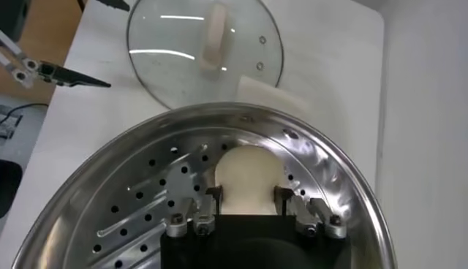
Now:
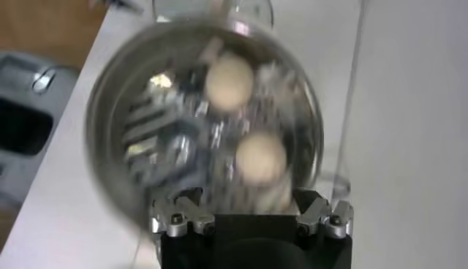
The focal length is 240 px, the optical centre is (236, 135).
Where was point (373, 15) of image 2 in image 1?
[402, 36]
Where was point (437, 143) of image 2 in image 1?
out of view
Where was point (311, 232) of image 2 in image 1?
on the gripper
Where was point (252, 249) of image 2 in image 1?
on the gripper
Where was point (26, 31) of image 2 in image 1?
out of view
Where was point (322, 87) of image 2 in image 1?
[348, 133]
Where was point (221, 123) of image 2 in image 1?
hidden
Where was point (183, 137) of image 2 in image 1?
out of view
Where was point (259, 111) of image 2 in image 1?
hidden
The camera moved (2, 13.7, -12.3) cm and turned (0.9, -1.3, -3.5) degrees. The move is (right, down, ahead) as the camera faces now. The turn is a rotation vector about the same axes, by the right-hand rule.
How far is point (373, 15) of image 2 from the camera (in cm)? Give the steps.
Match in image 1: (402, 36)
Lens distortion: small
Without the rotation = (402, 36) rotated by (-0.9, 1.3, 3.5) degrees = (415, 49)
Shift in x = 415 − 373 = 42 px
Pixels from centre = 415 − 236 = 179 px
Depth = (focal length × move right − pixels from centre × move ahead) ÷ shift = (240 × 2 − 179 × (-12.3)) ÷ 42 = (480 − (-2201.7)) ÷ 42 = 2681.7 ÷ 42 = 63.8 cm
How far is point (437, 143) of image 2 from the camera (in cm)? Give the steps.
Match in image 1: out of view, so can't triangulate
Depth ≈ 64.7 cm
